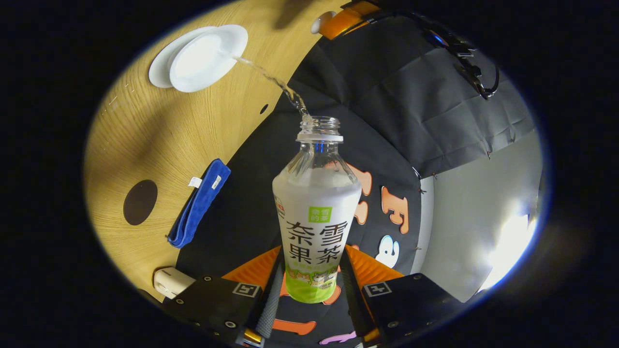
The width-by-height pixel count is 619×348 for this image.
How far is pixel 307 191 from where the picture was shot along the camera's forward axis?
78 mm

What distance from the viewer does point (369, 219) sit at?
686mm

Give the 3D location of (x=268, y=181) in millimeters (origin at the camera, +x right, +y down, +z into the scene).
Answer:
(-156, 14, 560)

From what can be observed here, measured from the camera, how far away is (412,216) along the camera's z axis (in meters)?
0.946

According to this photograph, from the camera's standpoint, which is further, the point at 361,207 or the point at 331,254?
the point at 361,207

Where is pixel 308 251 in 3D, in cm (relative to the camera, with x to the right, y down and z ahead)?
(-0.2, 5.4, 9.0)

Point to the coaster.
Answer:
(140, 202)

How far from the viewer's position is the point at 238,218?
0.465 meters

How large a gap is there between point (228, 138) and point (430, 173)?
1552 mm

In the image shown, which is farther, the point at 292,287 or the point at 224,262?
the point at 224,262

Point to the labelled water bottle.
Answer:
(315, 212)

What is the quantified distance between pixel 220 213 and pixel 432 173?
1.612 meters

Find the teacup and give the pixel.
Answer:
[205, 58]

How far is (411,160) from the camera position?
1070 mm

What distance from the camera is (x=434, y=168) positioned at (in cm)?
105.0

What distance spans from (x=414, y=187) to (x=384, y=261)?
723 mm

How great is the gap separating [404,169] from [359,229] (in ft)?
2.273

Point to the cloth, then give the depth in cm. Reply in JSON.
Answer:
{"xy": [199, 203], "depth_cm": 31.4}

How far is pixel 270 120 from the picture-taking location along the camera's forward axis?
630 millimetres

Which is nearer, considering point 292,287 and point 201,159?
point 292,287

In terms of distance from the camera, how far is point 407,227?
0.883 meters
